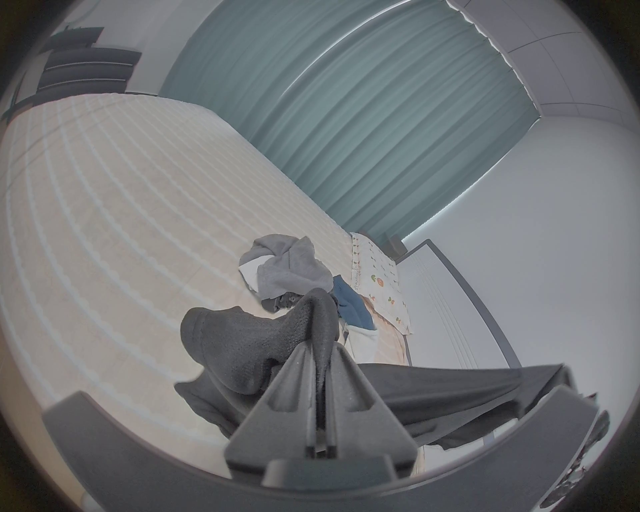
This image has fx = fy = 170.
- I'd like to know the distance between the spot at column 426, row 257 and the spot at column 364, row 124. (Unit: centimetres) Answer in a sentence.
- The spot at column 426, row 257 and the spot at column 364, row 124 sit about 116.0 cm from each other.
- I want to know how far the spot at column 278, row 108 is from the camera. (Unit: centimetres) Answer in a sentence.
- Looking through the camera, the spot at column 278, row 108 is about 119.8 cm away.
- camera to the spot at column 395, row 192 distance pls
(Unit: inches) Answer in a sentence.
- The spot at column 395, row 192 sits 56.1 in from the camera.
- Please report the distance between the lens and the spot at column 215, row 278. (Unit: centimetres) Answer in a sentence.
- From the viewpoint of this photo, the spot at column 215, row 278 is 35.0 cm away.
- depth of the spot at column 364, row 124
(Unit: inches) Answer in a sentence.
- In camera coordinates, the spot at column 364, row 124 has a depth of 46.4 in.
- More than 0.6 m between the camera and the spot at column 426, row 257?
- Yes.
